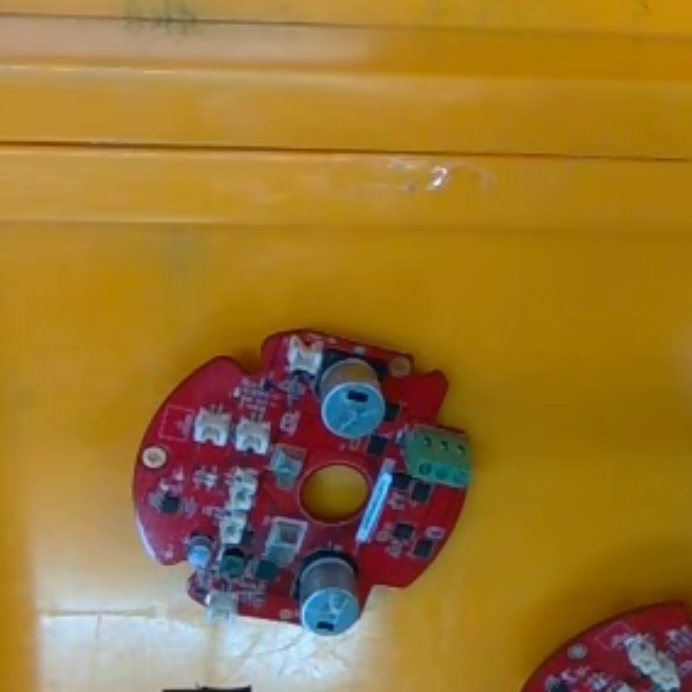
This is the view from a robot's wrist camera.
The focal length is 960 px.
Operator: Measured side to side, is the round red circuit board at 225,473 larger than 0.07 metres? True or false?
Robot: true
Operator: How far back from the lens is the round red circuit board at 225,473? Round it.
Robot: 0.26 metres
